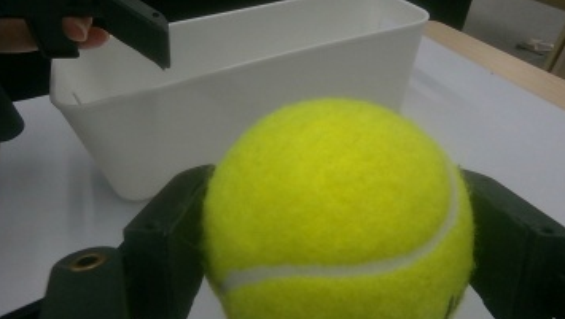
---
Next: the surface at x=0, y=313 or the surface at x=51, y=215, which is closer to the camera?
The surface at x=0, y=313 is the nearer one.
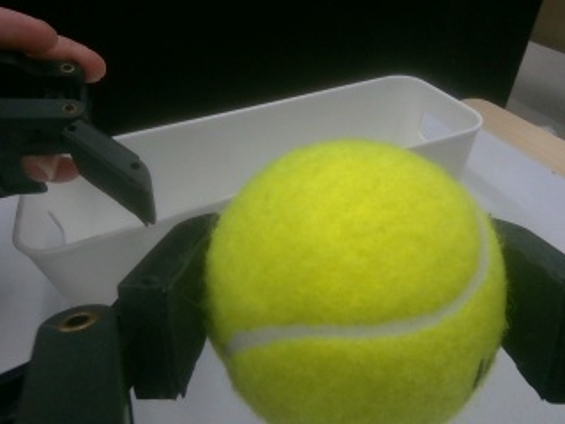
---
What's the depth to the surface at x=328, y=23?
Maybe 1112 millimetres.
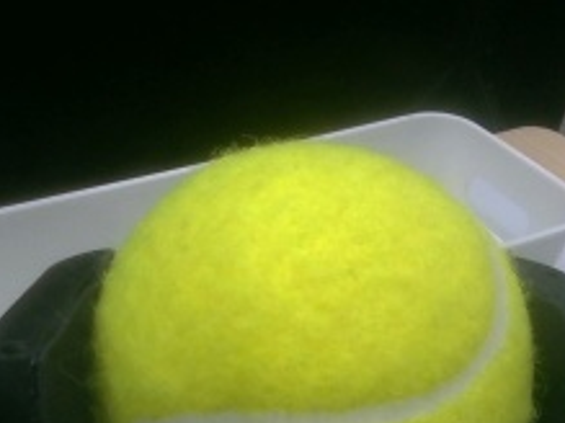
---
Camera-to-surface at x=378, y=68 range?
The depth is 1319 millimetres.
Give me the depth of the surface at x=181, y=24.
About 1046 millimetres from the camera.
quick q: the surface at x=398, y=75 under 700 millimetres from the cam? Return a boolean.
False
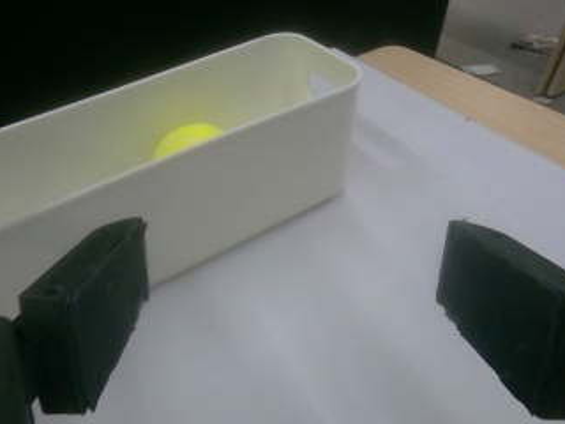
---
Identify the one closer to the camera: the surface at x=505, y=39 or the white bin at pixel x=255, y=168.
The white bin at pixel x=255, y=168.
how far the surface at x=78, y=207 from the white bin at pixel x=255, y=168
Just about 98 millimetres.
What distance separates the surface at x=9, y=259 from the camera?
Approximately 175 millimetres.
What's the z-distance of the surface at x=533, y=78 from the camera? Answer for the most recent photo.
Estimated at 1635 millimetres.
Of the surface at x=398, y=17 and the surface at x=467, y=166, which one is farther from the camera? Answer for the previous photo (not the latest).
The surface at x=398, y=17 is farther.
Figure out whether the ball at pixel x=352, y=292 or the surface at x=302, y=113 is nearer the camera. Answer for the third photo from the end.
The ball at pixel x=352, y=292 is the nearer one.
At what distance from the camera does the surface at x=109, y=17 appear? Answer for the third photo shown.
It's about 977 millimetres away.
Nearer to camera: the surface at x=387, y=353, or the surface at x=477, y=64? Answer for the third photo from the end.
The surface at x=387, y=353 sits closer.
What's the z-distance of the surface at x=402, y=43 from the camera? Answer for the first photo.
Its depth is about 271 millimetres.
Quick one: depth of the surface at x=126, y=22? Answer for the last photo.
Estimated at 913 millimetres.
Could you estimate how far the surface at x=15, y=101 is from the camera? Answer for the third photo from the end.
It's roughly 136 millimetres from the lens.
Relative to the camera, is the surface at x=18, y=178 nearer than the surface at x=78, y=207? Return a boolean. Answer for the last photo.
False
